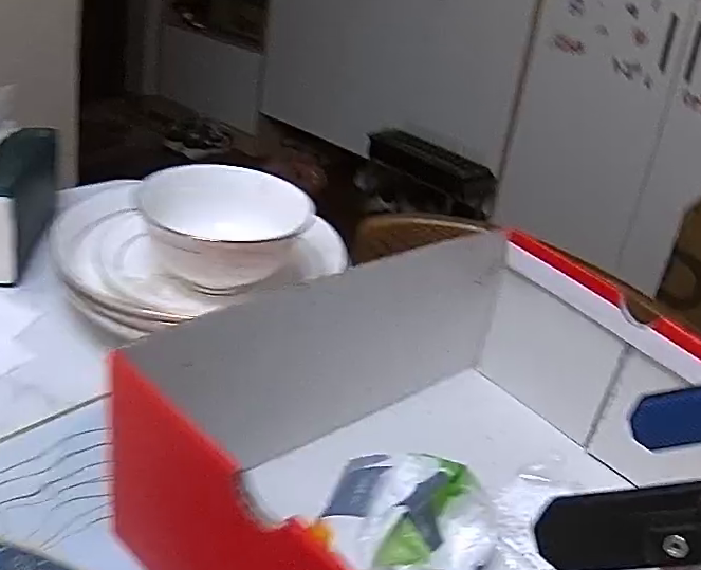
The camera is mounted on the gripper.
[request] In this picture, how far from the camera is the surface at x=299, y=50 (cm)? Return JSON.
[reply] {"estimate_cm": 259.3}
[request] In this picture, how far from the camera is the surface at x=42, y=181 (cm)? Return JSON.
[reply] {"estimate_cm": 59.5}
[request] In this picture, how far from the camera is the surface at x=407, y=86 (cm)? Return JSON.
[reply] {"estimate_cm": 233.9}
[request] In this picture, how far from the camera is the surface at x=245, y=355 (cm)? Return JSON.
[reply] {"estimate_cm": 37.2}
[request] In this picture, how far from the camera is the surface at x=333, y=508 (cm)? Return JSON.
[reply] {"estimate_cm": 34.0}
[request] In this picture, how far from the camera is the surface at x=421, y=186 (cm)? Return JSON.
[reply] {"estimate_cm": 234.0}
